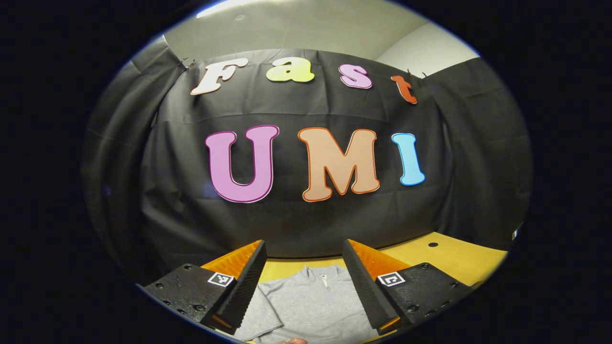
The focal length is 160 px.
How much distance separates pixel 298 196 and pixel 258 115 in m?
0.405

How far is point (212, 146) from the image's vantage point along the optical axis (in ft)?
1.740

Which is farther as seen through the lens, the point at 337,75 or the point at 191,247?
the point at 337,75

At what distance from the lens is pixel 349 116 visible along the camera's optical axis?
0.611m

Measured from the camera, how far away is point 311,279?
389 millimetres

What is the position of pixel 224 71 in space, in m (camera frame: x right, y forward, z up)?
(-0.460, 0.576, 0.654)

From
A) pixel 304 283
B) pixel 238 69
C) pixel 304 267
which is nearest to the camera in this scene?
pixel 304 283

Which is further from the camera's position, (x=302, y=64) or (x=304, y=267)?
(x=302, y=64)

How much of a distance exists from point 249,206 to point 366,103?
74.0cm

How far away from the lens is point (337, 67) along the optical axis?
2.179 ft

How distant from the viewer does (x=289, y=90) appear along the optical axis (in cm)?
61.6

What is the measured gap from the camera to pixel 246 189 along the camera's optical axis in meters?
0.531

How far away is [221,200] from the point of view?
0.524 m

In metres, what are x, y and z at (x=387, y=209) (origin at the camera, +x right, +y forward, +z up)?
(0.351, 0.572, -0.175)

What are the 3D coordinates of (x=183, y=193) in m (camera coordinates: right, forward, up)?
(-0.522, 0.497, -0.095)

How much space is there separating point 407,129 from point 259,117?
2.297 feet

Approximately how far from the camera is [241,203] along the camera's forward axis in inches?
20.84

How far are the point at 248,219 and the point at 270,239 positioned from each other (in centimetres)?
12.5

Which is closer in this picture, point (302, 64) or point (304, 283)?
point (304, 283)

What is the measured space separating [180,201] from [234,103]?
1.810ft

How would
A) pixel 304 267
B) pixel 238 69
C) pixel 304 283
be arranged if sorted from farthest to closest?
pixel 238 69
pixel 304 267
pixel 304 283

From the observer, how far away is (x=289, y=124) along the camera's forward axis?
574 millimetres

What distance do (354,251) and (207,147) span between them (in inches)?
25.47
